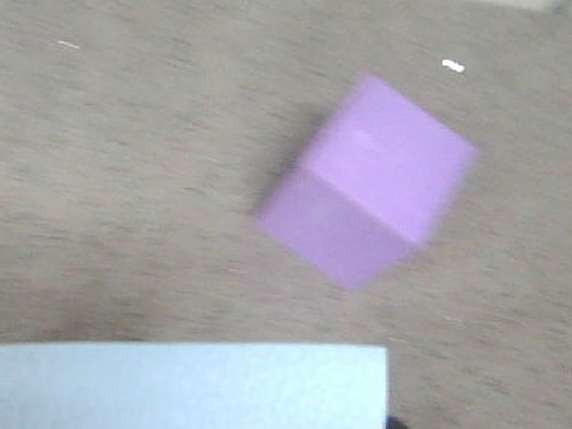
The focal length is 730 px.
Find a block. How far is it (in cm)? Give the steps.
Location: (370, 188)
Endpoints: (315, 265), (426, 113)
Size in pixels = √((426 − 315)² + (265 − 113)²) = 188 px
True size ≈ 8.2 cm
Distance from the camera = focal length × true size ÷ size in pixels = 730 × 8.2 ÷ 188 = 31.8 cm
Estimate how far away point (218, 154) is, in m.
0.358
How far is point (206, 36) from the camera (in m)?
0.378
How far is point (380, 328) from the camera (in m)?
0.351
